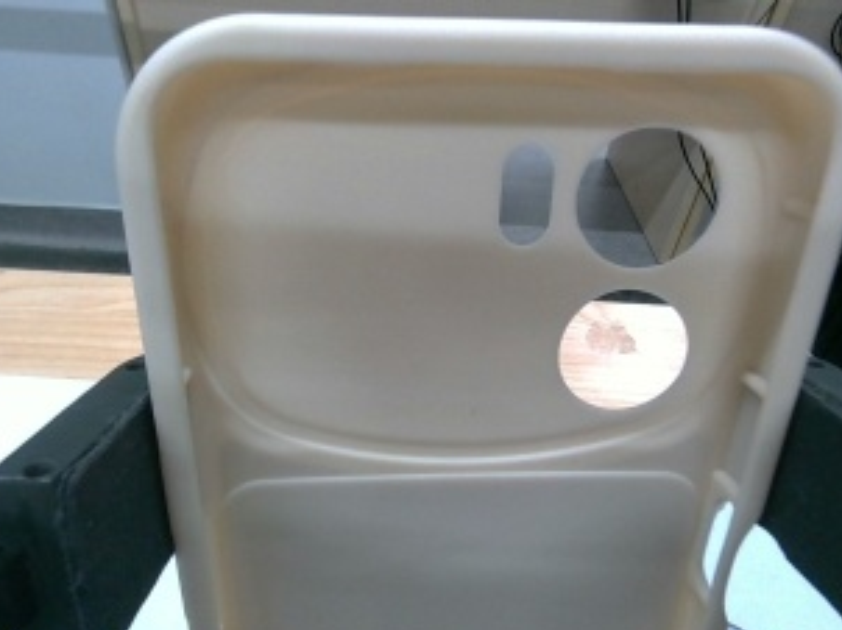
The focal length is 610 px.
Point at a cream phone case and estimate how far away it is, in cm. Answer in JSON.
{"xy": [436, 347], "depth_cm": 8.6}
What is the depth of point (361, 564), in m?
0.095
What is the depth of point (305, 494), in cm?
9.1
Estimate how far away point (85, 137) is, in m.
1.266
